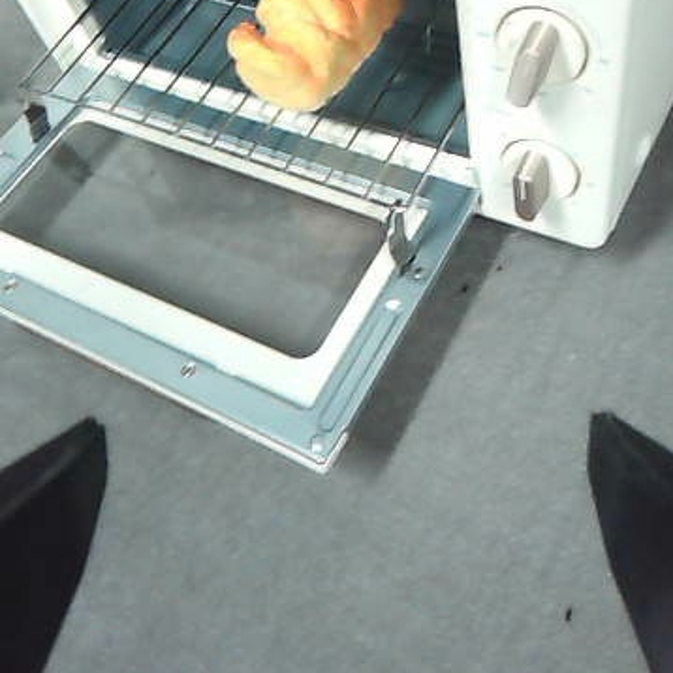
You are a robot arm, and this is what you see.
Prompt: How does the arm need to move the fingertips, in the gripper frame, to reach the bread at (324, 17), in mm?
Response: 11 millimetres to the left, 23 millimetres up, 322 millimetres forward

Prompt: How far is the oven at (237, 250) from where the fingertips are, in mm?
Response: 379 millimetres

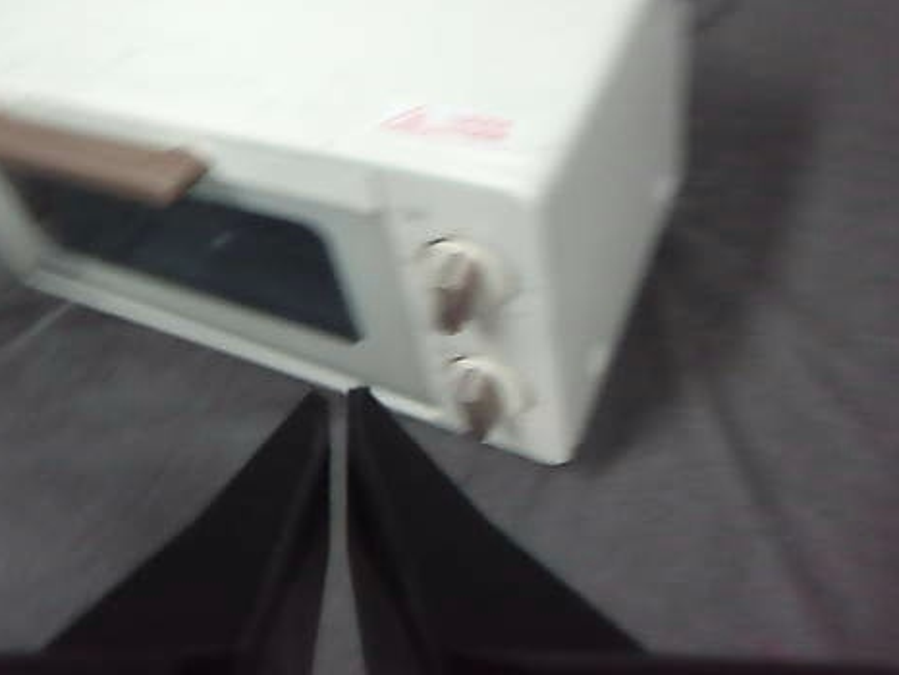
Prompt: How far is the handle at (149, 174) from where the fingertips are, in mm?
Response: 256 millimetres

